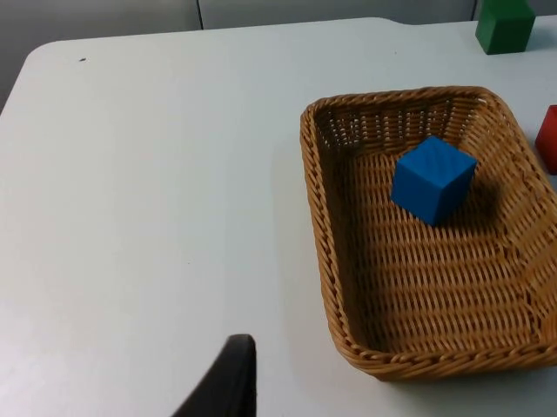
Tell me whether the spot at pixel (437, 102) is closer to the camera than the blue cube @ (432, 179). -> no
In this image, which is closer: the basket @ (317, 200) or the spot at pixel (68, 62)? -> Between the spot at pixel (68, 62) and the basket @ (317, 200), the nearer to the camera turns out to be the basket @ (317, 200).
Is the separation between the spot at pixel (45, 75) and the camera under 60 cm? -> no
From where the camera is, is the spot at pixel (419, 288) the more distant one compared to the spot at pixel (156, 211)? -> no
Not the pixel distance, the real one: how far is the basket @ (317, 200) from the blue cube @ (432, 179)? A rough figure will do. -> Measured point to point, the basket @ (317, 200) and the blue cube @ (432, 179) are 10 cm apart.
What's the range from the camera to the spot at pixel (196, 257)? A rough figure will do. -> The distance between the lens and the spot at pixel (196, 257) is 50 cm.
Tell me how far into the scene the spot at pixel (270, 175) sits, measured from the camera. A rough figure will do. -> The camera depth at the spot at pixel (270, 175) is 57 cm.
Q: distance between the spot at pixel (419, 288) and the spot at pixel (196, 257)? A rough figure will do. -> The distance from the spot at pixel (419, 288) to the spot at pixel (196, 257) is 20 cm.
